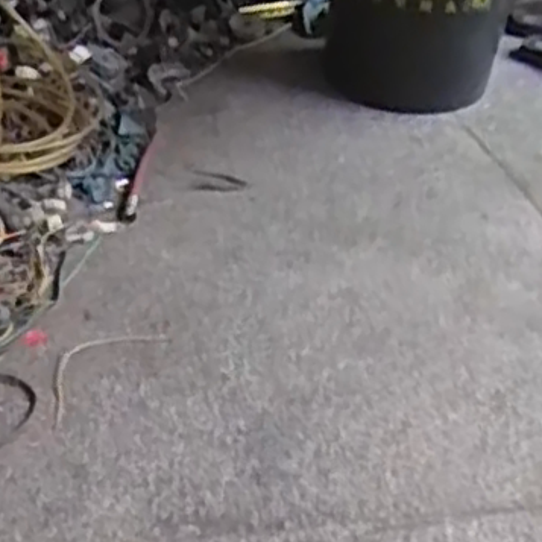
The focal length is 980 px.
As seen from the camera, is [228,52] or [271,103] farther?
[228,52]

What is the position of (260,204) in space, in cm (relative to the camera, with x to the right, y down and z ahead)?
(-1.5, -9.0, 132.2)

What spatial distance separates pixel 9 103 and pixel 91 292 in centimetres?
43.5

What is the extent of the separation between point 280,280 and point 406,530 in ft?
1.26

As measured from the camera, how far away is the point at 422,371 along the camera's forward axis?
3.565ft

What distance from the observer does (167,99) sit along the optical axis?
156.1cm

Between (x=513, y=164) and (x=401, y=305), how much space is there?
16.32 inches

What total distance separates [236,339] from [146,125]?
506 millimetres

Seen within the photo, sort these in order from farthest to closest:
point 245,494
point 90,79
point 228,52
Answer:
point 228,52, point 90,79, point 245,494

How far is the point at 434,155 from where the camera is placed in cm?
147.5

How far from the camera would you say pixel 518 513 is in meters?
0.93

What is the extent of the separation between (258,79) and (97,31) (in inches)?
12.14

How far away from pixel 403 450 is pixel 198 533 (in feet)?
0.77

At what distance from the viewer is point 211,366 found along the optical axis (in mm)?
1047

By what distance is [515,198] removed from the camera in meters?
1.40

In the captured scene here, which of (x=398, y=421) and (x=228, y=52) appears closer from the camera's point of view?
(x=398, y=421)

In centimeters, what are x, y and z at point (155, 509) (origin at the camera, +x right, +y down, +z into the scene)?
(-10.5, 21.7, 88.3)

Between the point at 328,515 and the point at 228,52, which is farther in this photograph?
the point at 228,52

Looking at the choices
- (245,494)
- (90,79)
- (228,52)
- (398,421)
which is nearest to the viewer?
(245,494)

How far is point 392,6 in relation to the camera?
1.56 m

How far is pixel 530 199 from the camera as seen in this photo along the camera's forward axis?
1403mm

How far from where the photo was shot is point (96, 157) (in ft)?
4.47

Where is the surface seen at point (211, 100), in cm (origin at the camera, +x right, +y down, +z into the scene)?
(-9.6, -27.4, 157.2)
